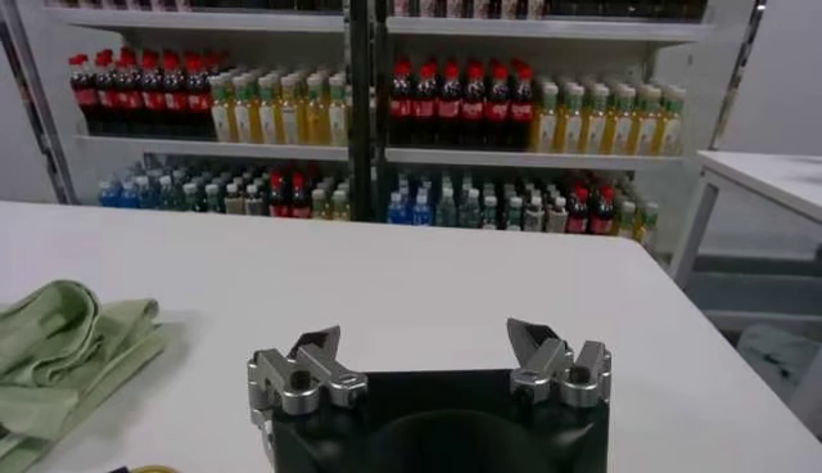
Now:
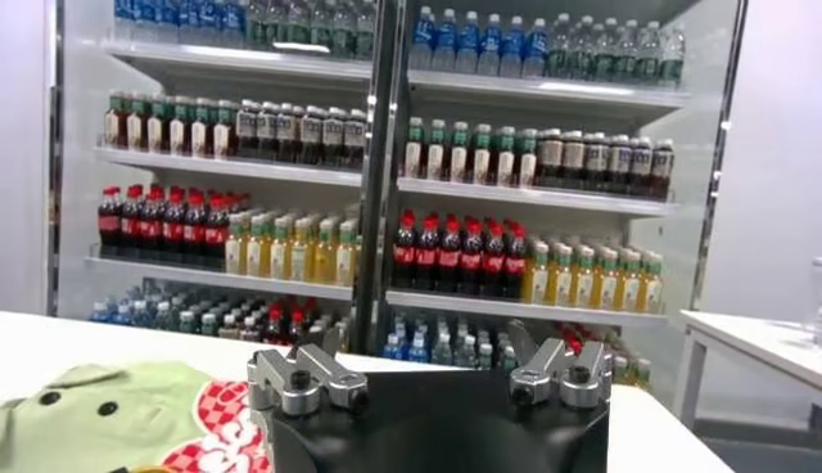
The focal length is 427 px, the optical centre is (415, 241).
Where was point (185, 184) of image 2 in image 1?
[158, 45]
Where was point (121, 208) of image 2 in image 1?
[94, 79]
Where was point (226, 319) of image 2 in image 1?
[229, 188]
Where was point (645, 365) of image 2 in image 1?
[653, 209]
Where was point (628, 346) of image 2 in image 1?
[638, 191]
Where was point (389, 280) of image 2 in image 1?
[387, 137]
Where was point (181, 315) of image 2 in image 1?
[185, 188]
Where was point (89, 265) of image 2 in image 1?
[81, 144]
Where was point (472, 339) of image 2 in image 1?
[476, 193]
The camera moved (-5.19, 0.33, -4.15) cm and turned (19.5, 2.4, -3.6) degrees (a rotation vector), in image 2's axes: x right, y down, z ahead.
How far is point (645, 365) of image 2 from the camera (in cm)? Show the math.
Same point in image 1: (653, 209)
Lens distortion: small
Without the rotation = (653, 209) rotated by (-19.5, -2.4, 3.6) degrees = (636, 371)
Disparity in x = 636 - 645 = -9 px, too small to triangulate
Depth ≈ 133.4 cm
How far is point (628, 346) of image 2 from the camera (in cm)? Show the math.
Same point in image 1: (638, 191)
Lens distortion: small
Without the rotation = (638, 191) rotated by (-19.5, -2.4, 3.6) degrees = (619, 351)
Disparity in x = 619 - 628 = -9 px, too small to triangulate
Depth ≈ 146.6 cm
